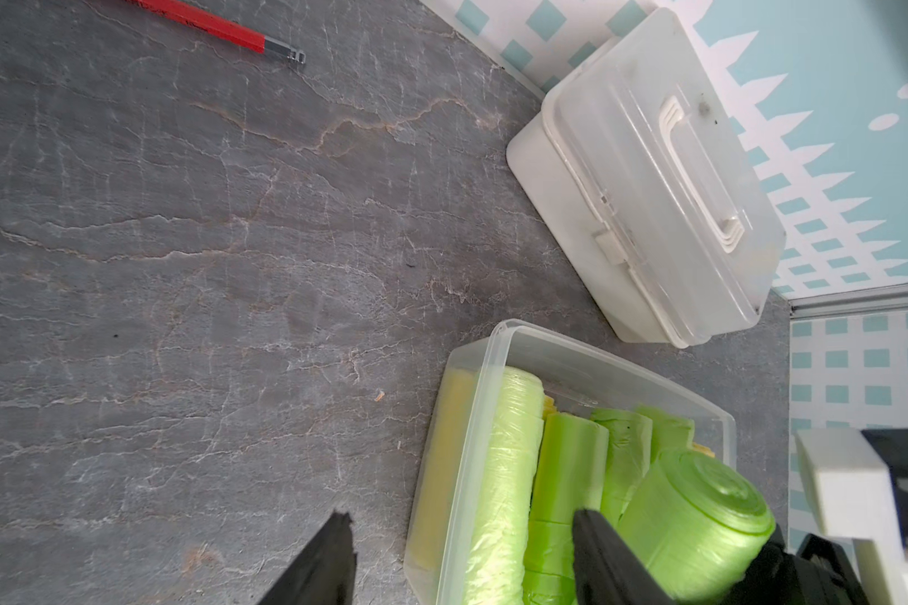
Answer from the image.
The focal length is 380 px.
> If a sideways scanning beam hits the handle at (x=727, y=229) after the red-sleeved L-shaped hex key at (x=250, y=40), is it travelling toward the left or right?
Right.
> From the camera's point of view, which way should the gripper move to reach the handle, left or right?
Right.
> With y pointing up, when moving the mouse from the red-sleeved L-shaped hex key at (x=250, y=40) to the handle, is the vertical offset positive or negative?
Negative.
